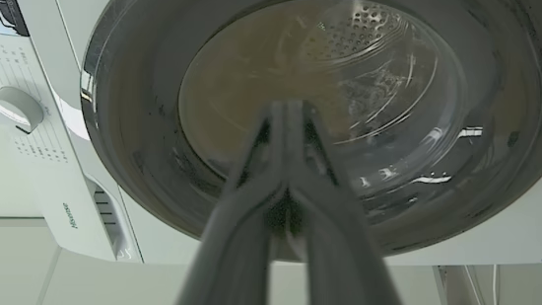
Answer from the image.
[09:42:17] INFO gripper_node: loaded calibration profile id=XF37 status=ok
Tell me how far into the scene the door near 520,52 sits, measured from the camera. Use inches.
16.6 inches
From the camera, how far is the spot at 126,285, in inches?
57.5 inches
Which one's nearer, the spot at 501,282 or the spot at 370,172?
the spot at 370,172
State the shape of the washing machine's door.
The door is round.
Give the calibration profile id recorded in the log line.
The calibration profile id is XF37.
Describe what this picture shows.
A gripper is held in front of a white front-loading washing machine with a round, grey-rimmed glass door, and the view is turned on its side.
